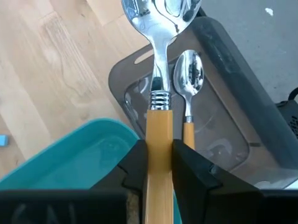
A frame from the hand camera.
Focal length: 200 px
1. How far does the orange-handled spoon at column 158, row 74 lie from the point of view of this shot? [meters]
approx. 0.103 meters
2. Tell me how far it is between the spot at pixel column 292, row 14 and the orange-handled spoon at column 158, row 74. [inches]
approx. 62.2 inches
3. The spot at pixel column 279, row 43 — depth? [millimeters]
approx. 1254 millimeters
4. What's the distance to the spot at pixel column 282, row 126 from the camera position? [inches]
approx. 8.8 inches
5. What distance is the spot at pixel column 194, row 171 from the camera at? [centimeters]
approx. 7.1 centimeters
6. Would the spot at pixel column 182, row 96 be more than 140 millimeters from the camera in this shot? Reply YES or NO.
YES
